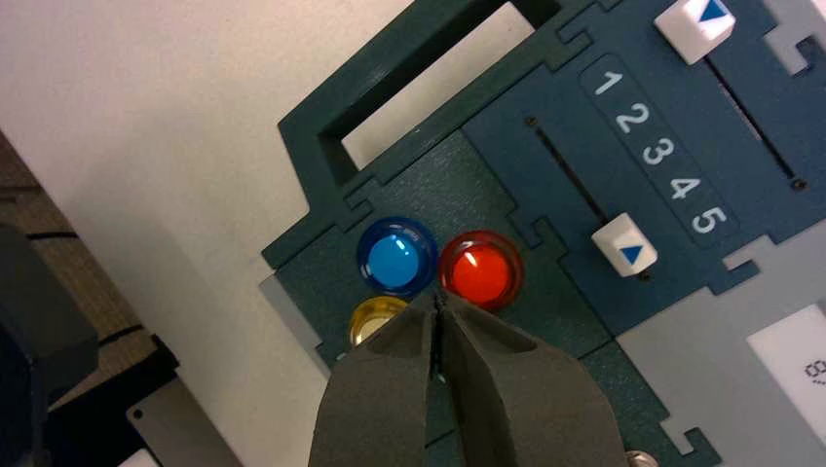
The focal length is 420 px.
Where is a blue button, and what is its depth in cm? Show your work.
Location: (394, 257)
Opposite edges: (375, 243), (412, 280)
Size in the image = √((412 - 375)² + (280 - 243)²) = 52 px
Actual size ≈ 2.0 cm
Distance from the camera = focal length × actual size / size in the image = 420 × 2.0 / 52 = 16.2 cm
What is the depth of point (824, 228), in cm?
14.1
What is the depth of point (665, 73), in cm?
14.2
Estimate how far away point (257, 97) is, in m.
0.26
